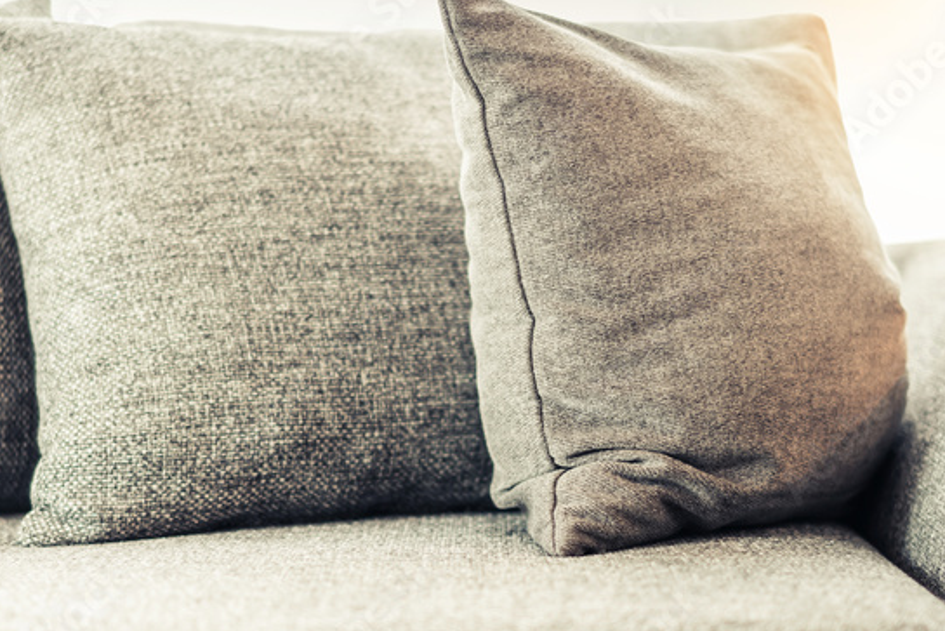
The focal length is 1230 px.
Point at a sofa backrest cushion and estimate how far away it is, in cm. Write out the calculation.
Position in the image: (238, 273)
Edge pixels: (134, 28), (337, 513)
Apparent size = sqrt((337 - 134)^2 + (513 - 28)^2) = 526 px
True size: about 46.7 cm
Depth = focal length * true size / apparent size = 1230 * 46.7 / 526 = 109.2 cm
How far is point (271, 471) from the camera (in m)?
1.053
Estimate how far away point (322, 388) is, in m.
1.070
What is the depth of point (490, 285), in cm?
101.1
